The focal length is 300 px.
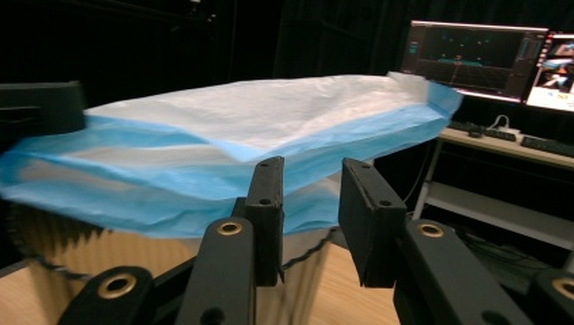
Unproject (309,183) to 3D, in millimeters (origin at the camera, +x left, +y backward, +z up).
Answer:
(-13, -163, -12)

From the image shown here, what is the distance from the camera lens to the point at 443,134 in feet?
4.36

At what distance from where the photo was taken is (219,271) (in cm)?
5.4

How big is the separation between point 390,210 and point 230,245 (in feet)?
0.13

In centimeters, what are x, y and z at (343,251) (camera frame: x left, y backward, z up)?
(-11.2, -57.6, -17.4)

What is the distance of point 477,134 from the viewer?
1.31 metres

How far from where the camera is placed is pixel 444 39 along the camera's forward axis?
1.53 meters

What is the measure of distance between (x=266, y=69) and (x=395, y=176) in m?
1.18

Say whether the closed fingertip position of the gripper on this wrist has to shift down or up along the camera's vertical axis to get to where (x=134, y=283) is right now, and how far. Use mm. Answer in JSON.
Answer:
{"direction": "down", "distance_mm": 16}

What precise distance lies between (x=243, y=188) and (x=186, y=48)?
139.6 cm

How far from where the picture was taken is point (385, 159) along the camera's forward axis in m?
2.07

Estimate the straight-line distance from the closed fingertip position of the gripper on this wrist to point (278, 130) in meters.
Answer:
0.07

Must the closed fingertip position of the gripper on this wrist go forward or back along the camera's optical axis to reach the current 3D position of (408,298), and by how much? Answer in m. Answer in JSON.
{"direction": "back", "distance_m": 0.046}

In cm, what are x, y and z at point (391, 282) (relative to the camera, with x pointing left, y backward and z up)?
(-2.8, -7.9, -3.2)

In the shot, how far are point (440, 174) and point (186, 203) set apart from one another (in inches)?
75.97

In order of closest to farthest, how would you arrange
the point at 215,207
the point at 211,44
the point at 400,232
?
1. the point at 400,232
2. the point at 215,207
3. the point at 211,44

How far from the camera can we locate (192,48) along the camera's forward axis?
1.38m

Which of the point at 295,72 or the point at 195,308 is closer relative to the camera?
the point at 195,308

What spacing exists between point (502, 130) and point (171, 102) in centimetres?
171.1

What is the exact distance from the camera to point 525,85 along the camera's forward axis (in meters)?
1.40

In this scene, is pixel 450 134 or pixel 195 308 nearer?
pixel 195 308

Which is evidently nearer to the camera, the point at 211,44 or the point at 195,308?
the point at 195,308

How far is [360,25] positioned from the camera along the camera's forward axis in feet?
6.48

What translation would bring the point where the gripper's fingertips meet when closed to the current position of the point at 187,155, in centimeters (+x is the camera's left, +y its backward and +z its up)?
(6.2, -4.6, 1.0)

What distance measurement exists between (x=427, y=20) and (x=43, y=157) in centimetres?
183.5

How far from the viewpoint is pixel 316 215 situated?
0.541 feet

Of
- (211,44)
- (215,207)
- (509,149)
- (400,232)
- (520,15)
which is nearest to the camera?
(400,232)
